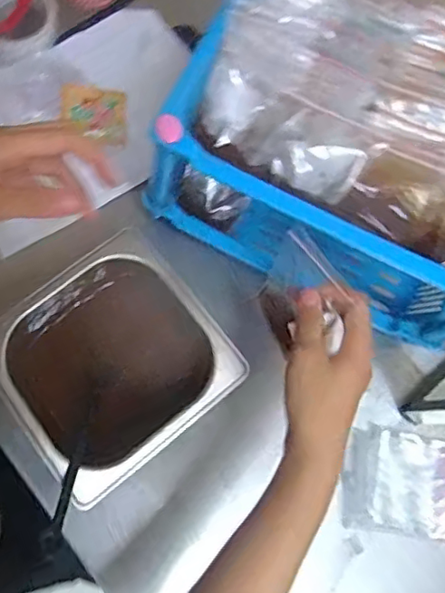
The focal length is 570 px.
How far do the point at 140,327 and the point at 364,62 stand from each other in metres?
0.296

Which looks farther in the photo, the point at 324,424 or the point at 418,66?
the point at 418,66

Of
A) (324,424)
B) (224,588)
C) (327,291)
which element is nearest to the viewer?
(224,588)

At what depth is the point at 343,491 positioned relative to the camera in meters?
0.586

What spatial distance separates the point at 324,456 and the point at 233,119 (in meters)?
0.257

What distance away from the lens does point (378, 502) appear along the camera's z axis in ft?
1.928

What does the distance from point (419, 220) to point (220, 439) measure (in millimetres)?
266

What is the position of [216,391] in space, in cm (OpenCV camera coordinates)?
(-1.0, 7.3, 47.8)

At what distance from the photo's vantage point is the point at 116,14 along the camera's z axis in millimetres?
639

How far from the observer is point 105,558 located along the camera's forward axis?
543 millimetres

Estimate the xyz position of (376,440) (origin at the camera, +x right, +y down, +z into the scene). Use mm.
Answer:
(135, 129, 600)

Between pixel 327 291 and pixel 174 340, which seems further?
pixel 174 340

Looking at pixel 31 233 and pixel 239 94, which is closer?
pixel 239 94

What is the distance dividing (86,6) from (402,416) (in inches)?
22.57

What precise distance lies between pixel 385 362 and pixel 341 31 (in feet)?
1.140

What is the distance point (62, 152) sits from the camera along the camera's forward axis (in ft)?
1.049

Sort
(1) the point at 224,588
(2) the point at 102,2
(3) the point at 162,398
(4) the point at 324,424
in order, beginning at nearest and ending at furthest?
(1) the point at 224,588 → (4) the point at 324,424 → (3) the point at 162,398 → (2) the point at 102,2

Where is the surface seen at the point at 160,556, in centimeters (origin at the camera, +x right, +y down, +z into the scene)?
(-6.4, 23.5, 55.9)

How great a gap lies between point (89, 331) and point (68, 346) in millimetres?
24

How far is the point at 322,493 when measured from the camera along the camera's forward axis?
0.413 m

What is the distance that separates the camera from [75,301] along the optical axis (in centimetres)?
52.3

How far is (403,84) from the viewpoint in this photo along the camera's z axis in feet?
1.568

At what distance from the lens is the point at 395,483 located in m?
0.591
